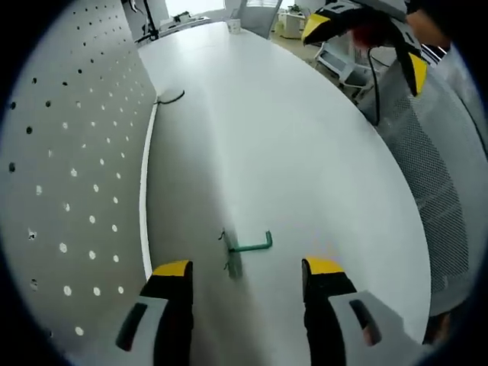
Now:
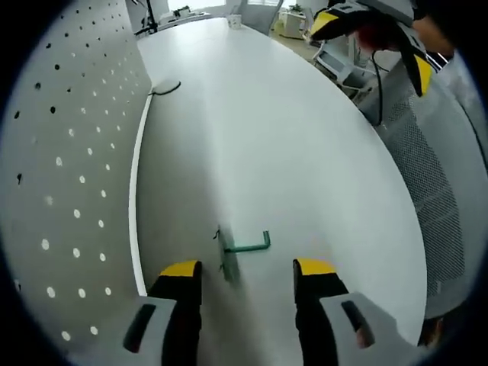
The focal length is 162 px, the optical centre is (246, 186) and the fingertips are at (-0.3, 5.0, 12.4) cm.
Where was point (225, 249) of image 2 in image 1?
[230, 249]
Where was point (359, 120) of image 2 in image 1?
[359, 119]
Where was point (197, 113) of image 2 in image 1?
[200, 119]
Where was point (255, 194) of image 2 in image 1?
[257, 196]
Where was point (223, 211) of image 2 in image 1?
[228, 213]
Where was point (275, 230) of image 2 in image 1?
[277, 231]
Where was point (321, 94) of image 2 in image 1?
[321, 96]
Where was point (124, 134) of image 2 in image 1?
[133, 144]
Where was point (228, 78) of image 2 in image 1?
[229, 83]
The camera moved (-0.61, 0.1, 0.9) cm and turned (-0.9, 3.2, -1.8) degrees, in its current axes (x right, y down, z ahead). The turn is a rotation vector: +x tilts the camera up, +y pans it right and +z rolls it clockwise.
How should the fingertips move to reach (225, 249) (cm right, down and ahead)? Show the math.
In image 1: (230, 249)
Lens distortion: small
Corrected for the turn = (230, 249) rotated by (0.9, -3.2, 1.8) degrees = (219, 246)
Parallax in x = 219 - 225 = -6 px, too small to triangulate
Depth ~ 12.7 cm
Right of the camera ~ -1.7 cm
Down from the camera ~ 5.2 cm
Offset = (right, down, depth) - fingertips = (-1.7, 5.2, 12.7) - (-0.3, 5.0, 12.4) = (-1.4, 0.2, 0.3) cm
Is that point where the fingertips would close? yes
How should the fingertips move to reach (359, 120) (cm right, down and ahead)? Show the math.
In image 1: (359, 119)
Lens distortion: noticeable, but triangulation still works here
Corrected for the turn = (359, 119) rotated by (0.9, -3.2, 1.8) degrees = (349, 122)
Parallax in x = 349 - 359 = -10 px
Pixels from centre = 349 - 246 = 103 px
Depth = (focal length * move right - pixels from centre * move ahead) / parallax = (162 * (-0.61) - 103 * 0.9) / (-10) = (-98.82 - 92.7) / (-10) = -191.52 / (-10) = 19.2 cm
Right of the camera ~ 17.9 cm
Down from the camera ~ -10.4 cm
Offset = (right, down, depth) - fingertips = (17.9, -10.4, 19.2) - (-0.3, 5.0, 12.4) = (18.2, -15.4, 6.8) cm
Is that point where the fingertips would close? no
